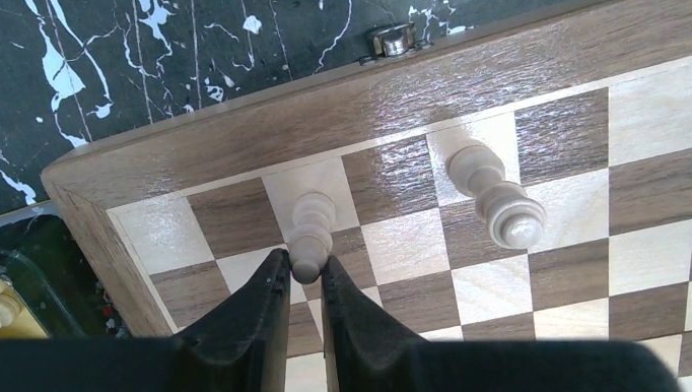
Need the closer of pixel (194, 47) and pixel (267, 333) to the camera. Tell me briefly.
Pixel (267, 333).
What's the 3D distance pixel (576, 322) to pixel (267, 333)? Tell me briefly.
approx 6.5 in
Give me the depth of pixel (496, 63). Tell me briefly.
It's about 5.8 in away.
